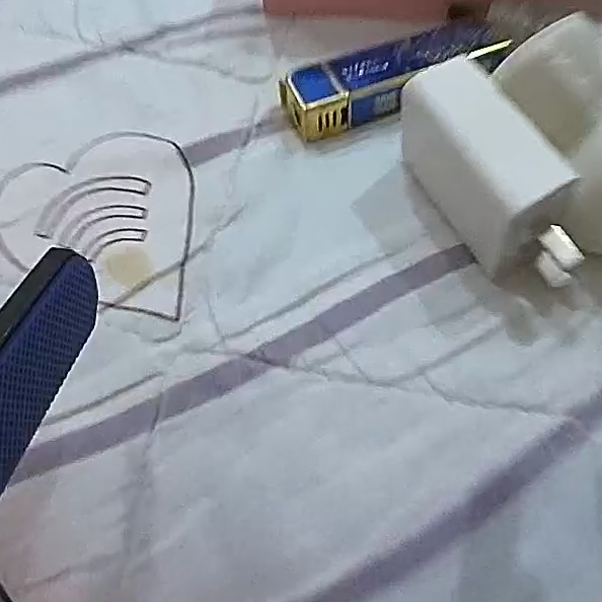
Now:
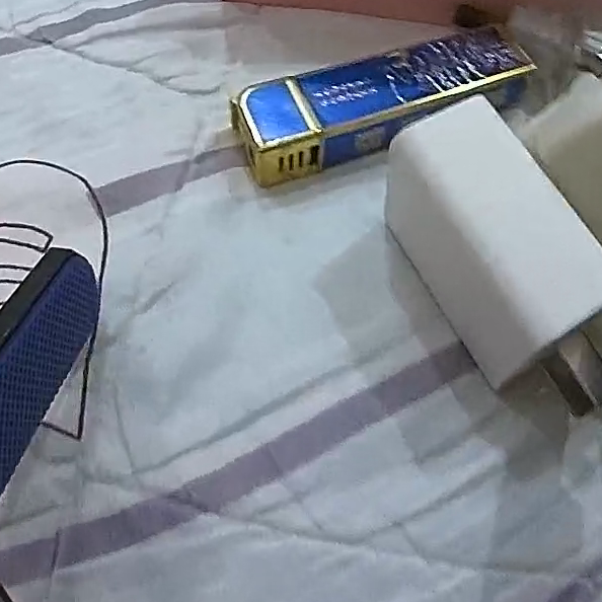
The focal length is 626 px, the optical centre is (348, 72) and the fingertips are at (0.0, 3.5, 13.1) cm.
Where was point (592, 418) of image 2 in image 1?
[570, 292]
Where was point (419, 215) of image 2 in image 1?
[424, 144]
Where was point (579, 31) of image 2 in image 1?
[542, 14]
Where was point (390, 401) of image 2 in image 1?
[412, 282]
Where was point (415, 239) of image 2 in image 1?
[422, 165]
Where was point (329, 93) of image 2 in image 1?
[354, 70]
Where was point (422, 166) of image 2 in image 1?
[423, 104]
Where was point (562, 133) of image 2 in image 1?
[514, 72]
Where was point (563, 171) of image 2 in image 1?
[520, 102]
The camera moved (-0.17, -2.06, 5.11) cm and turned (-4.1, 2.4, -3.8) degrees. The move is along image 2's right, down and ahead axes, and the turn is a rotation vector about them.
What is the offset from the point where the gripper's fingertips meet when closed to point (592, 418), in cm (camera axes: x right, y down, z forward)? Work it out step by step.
In image 1: (570, 292)
Lens distortion: too large to triangulate
Depth by eye ≈ 11.1 cm
Right of the camera ≈ 5.2 cm
Down from the camera ≈ 7.3 cm
From the fingertips = (right, down, depth) − fingertips = (5.2, 7.3, 11.1) − (0.0, 3.5, 13.1) = (5.2, 3.8, -2.0) cm
Between the fingers? no
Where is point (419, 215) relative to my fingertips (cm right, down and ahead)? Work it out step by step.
In image 1: (424, 144)
Lens distortion: small
Corrected for the turn = (424, 144) rotated by (4.1, -2.4, 3.8) degrees = (394, 103)
Shift in y = 103 − 215 = -112 px
Pixels from centre = 103 − 72 = 31 px
Depth = (focal length × move down − pixels from centre × move ahead) ÷ shift = (626 × (-2.06) − 31 × 5.11) ÷ (-112) = (-1289.56 − 158.41) ÷ (-112) = -1447.97 ÷ (-112) = 12.9 cm
Right of the camera = (x − centre x) × depth ÷ focal length = (419 − 348) × 12.9 ÷ 626 = 1.5 cm
Down from the camera = (y − centre y) × depth ÷ focal length = (215 − 72) × 12.9 ÷ 626 = 2.9 cm
From the fingertips = (right, down, depth) − fingertips = (1.5, 2.9, 12.9) − (0.0, 3.5, 13.1) = (1.5, -0.6, -0.2) cm
Between the fingers? yes
